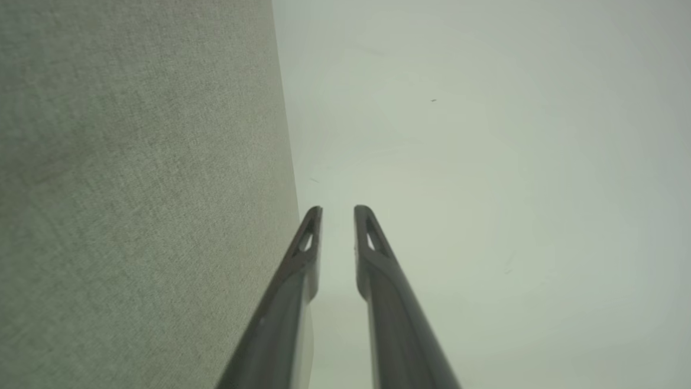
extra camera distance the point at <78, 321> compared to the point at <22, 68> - 22 millimeters
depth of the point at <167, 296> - 177 millimeters
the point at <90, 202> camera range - 128 millimeters
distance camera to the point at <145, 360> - 160 millimeters
